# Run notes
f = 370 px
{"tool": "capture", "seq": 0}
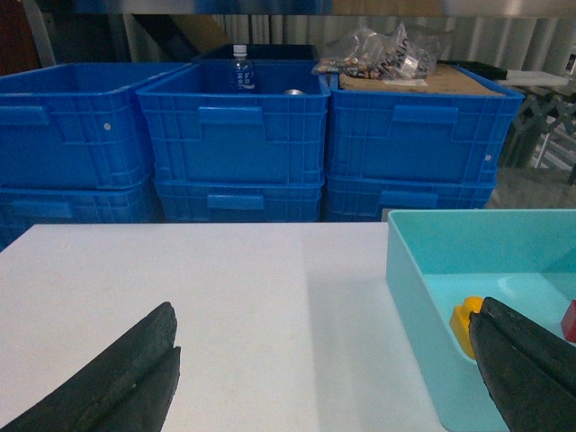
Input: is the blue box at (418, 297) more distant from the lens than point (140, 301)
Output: nope
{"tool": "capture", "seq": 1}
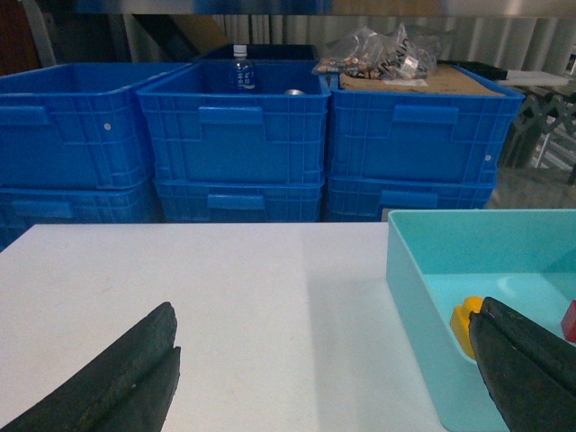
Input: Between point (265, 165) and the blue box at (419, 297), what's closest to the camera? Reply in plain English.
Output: Going with the blue box at (419, 297).
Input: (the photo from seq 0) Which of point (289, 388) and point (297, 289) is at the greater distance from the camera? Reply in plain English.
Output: I think point (297, 289).
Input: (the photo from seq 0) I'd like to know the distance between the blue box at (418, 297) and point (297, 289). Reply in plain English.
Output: My estimate is 17.6cm.
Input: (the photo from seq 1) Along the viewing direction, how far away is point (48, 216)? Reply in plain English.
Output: About 63.7cm.
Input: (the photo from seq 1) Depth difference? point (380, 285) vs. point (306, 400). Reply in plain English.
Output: Approximately 14.5cm.
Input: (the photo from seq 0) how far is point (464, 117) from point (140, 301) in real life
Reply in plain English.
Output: roughly 58.1cm
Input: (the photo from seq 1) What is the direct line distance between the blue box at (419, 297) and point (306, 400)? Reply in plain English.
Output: I get 14.7cm.
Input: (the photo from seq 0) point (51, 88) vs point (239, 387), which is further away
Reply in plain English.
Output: Looks like point (51, 88).
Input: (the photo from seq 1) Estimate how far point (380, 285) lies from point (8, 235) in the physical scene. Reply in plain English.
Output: About 68.2cm, straight-line.
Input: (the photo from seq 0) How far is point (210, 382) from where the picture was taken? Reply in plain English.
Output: Estimated at 36.1cm.
